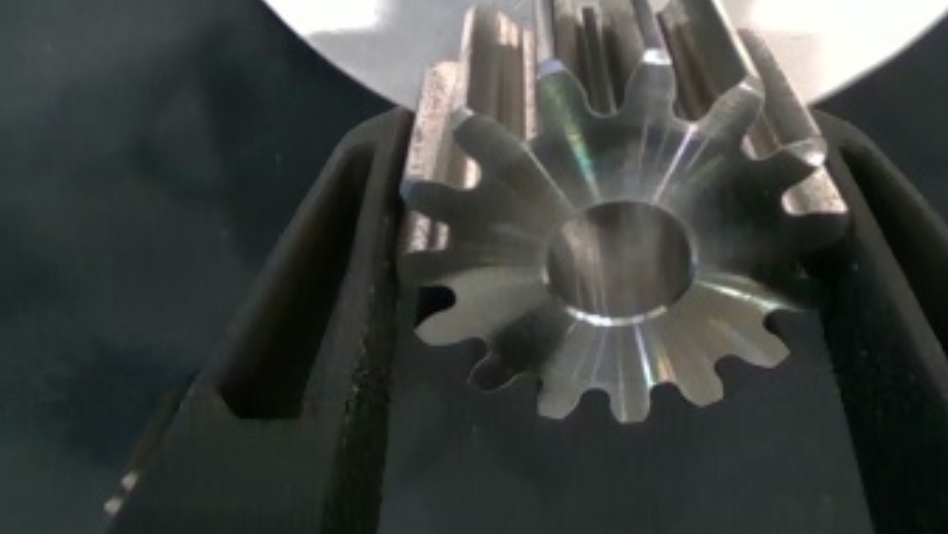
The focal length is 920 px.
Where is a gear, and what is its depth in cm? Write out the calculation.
Pixel: (623, 195)
Edge pixels: (403, 183), (839, 198)
Size in the image = √((839 - 403)² + (198 - 183)²) = 436 px
Real size ≈ 4.6 cm
Distance = focal length × real size / size in the image = 920 × 4.6 / 436 = 9.7 cm
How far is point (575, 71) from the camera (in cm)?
9.6
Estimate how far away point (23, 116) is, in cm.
16.1
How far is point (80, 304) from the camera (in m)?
0.181
